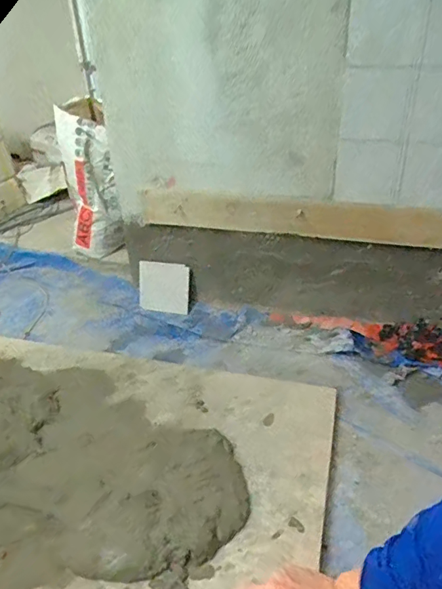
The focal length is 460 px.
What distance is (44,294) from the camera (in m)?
1.606

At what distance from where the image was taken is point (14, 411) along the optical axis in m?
1.026

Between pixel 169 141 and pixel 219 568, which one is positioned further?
pixel 169 141

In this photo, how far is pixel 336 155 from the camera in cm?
108.8

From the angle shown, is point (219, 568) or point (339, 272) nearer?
point (219, 568)

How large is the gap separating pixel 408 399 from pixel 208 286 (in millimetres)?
648

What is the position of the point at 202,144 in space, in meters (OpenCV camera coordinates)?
(-0.052, -0.415, 1.272)

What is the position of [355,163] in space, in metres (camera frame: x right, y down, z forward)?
(0.313, -0.305, 1.073)

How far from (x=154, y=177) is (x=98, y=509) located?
850mm

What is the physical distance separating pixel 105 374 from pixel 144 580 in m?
0.545

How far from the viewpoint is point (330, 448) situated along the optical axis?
0.991 metres

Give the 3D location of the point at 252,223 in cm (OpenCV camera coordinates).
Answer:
(8.5, -19.5, 126.2)

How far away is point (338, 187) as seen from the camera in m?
1.187

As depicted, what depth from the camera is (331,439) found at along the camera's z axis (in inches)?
39.66

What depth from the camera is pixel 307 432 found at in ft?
3.341

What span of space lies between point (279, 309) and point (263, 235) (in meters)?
0.252

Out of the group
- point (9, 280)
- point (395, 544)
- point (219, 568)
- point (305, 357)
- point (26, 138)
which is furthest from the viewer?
point (26, 138)

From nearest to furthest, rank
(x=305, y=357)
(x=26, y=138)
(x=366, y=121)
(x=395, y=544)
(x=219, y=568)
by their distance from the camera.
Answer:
(x=395, y=544)
(x=219, y=568)
(x=366, y=121)
(x=305, y=357)
(x=26, y=138)

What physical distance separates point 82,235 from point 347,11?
3.521 feet

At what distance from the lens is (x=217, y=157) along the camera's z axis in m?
1.281

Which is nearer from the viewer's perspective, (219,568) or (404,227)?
(219,568)

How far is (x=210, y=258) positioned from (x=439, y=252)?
0.629 metres

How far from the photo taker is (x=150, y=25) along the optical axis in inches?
42.48
